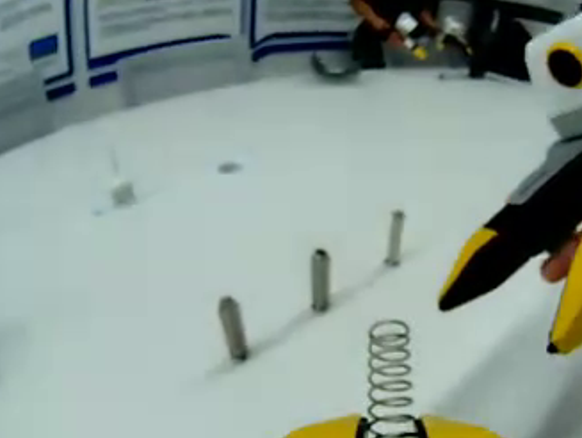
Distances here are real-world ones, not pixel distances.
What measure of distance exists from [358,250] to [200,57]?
0.906 meters

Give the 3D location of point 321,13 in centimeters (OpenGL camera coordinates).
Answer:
(13.6, 140.8, -232.7)

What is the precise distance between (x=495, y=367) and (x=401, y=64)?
4.946ft

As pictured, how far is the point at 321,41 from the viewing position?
243.9 cm

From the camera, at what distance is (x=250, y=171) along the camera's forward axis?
557mm

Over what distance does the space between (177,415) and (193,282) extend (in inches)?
5.59

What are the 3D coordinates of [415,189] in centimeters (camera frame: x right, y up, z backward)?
(16.8, 4.1, -49.3)

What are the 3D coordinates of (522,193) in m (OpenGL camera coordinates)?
(0.125, 0.016, -0.179)

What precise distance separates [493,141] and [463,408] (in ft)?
2.036

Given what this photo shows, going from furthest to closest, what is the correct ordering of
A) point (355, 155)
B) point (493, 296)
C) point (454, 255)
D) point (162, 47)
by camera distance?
point (162, 47) → point (355, 155) → point (454, 255) → point (493, 296)

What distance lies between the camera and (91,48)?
167.5 centimetres

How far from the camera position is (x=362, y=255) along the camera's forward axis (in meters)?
0.374

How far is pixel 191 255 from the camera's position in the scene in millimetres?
387

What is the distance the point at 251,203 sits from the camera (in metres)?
0.472

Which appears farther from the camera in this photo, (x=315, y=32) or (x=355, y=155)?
(x=315, y=32)

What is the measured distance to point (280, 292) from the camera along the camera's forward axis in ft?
1.095

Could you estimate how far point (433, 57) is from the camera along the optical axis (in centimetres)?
158.8

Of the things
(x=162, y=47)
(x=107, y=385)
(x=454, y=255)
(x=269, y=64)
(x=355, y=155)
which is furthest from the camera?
(x=269, y=64)

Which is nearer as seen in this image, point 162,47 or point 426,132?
point 426,132

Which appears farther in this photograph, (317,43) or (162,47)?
(317,43)

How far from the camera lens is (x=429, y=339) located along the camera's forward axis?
0.275m

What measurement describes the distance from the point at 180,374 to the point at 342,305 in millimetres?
148

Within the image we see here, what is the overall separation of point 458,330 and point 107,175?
565 millimetres
